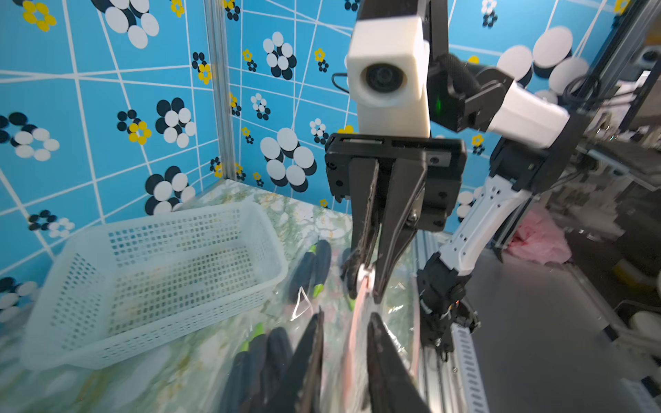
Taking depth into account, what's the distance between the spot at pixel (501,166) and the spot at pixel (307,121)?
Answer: about 0.587 meters
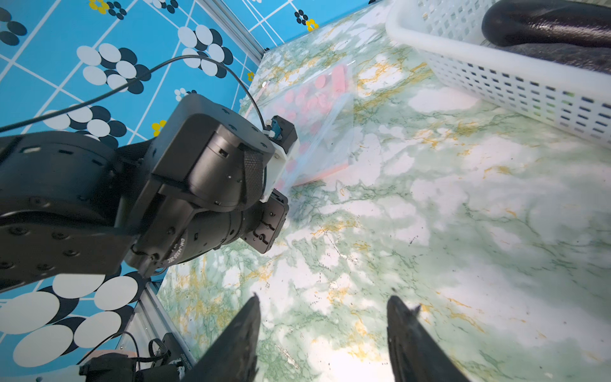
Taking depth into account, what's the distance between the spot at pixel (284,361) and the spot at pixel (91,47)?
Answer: about 0.674 meters
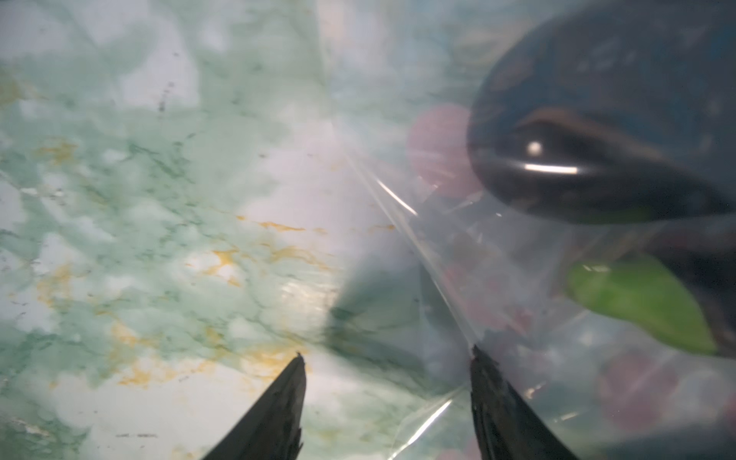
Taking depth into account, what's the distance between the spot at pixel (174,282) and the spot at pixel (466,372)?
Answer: about 0.129 meters
